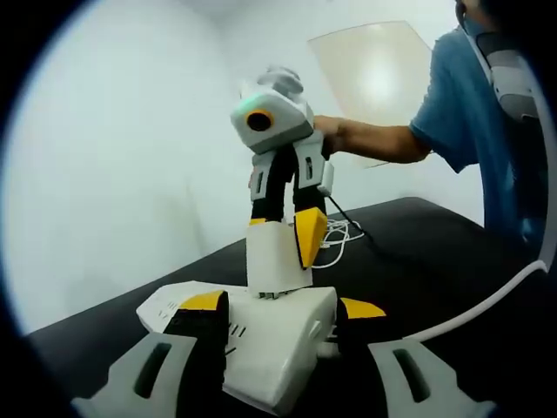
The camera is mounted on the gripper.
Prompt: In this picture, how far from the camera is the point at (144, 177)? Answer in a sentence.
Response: The point at (144, 177) has a depth from the camera of 41.2 cm.

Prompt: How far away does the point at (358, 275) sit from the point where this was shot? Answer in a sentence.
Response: The range from the camera to the point at (358, 275) is 18.7 cm.

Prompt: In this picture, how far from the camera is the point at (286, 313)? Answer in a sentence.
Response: The point at (286, 313) is at a depth of 9.6 cm.

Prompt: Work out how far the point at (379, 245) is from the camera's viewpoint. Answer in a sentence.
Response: In camera coordinates, the point at (379, 245) has a depth of 25.2 cm.

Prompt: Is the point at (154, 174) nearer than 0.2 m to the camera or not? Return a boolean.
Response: false

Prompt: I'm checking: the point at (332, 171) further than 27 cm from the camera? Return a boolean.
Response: false

